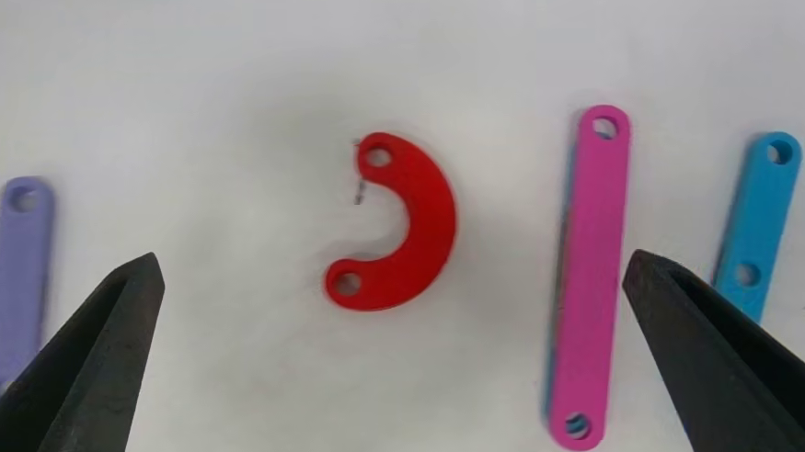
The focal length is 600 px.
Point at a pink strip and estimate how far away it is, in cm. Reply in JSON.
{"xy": [591, 271], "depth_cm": 21.7}
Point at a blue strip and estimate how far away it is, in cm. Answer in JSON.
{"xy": [741, 280], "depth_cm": 22.7}
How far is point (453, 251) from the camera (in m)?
0.229
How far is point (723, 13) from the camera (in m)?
0.245
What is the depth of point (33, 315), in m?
0.216
